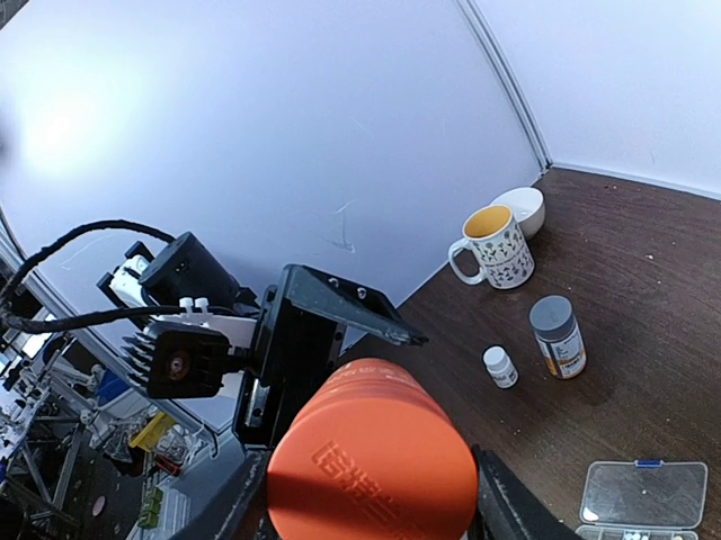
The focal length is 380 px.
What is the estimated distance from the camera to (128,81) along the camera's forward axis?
20.06 inches

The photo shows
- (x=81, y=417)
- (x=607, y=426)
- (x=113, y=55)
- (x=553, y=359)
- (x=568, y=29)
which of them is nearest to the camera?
(x=607, y=426)

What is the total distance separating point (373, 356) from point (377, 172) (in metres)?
0.35

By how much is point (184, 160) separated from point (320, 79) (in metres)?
0.28

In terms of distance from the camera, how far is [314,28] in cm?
59.9

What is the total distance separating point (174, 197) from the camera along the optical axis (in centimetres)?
60.1

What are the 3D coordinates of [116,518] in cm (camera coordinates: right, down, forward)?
(-185.3, 186.7, 198.7)

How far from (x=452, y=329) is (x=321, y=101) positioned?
0.46 meters

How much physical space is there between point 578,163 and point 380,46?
0.50 meters

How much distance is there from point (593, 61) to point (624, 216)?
0.29 metres

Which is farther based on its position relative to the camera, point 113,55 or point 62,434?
point 62,434

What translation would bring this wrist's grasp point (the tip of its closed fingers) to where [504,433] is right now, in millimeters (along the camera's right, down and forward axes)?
(172, 155, 337)

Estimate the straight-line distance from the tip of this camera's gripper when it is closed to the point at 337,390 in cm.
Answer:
2.4

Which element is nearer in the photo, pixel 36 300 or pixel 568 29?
pixel 568 29

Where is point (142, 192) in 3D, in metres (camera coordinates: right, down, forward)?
(-0.387, -0.129, 0.577)

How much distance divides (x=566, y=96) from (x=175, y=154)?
0.76m

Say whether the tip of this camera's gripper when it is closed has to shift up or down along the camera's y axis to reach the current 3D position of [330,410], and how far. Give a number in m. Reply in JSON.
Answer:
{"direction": "up", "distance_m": 0.023}

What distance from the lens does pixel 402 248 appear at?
2.603ft

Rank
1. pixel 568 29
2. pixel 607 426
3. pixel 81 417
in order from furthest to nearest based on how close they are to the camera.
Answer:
pixel 81 417 > pixel 568 29 > pixel 607 426

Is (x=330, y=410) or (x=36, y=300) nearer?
(x=330, y=410)

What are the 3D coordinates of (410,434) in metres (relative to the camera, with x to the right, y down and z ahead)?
(0.010, 0.038, 0.081)

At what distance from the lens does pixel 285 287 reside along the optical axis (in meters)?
0.21

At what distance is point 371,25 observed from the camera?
0.63 m

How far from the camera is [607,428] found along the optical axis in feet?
1.15

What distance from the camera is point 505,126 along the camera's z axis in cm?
80.5

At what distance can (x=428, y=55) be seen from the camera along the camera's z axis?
69.1 centimetres

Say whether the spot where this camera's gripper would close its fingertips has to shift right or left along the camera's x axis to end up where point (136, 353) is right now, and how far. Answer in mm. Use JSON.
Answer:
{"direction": "left", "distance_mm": 107}
